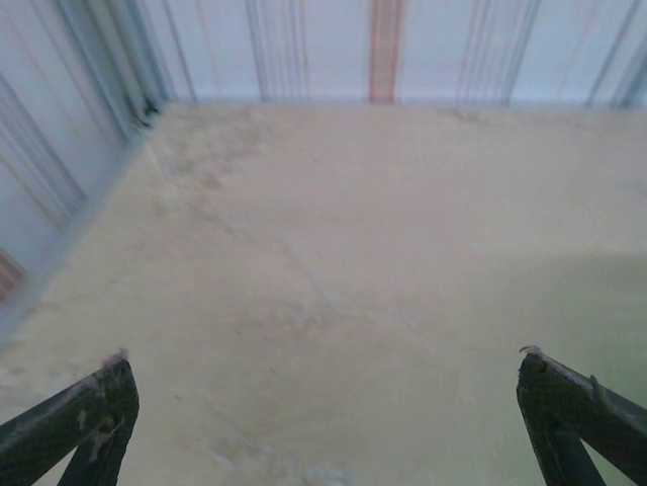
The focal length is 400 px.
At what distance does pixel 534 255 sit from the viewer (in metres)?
0.277

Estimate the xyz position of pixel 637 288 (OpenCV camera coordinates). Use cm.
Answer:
(20.8, 3.1, 25.5)

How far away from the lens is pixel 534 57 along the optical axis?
40.4 cm

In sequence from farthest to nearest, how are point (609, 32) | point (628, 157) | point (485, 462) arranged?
point (609, 32)
point (628, 157)
point (485, 462)

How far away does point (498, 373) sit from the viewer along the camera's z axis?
223 millimetres

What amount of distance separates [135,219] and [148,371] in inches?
5.53

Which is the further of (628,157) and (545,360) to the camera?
(628,157)

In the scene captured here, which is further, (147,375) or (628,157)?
(628,157)

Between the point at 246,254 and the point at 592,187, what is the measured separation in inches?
11.23

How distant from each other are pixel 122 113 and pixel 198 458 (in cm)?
40.5

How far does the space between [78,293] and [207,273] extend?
0.092 m

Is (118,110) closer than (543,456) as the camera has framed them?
No

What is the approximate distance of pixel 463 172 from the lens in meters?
0.342

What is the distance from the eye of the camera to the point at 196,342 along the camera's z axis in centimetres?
24.6

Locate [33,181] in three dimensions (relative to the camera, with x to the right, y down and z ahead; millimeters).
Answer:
(-259, -53, 354)

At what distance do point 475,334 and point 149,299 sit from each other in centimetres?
21.6

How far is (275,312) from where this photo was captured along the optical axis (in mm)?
258

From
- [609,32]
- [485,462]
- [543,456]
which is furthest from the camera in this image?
[609,32]

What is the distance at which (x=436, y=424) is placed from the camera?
206mm

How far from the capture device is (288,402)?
21.8cm

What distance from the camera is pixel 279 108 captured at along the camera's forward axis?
0.430 metres

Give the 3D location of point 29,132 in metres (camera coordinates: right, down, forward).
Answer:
(-0.258, -0.096, 0.347)
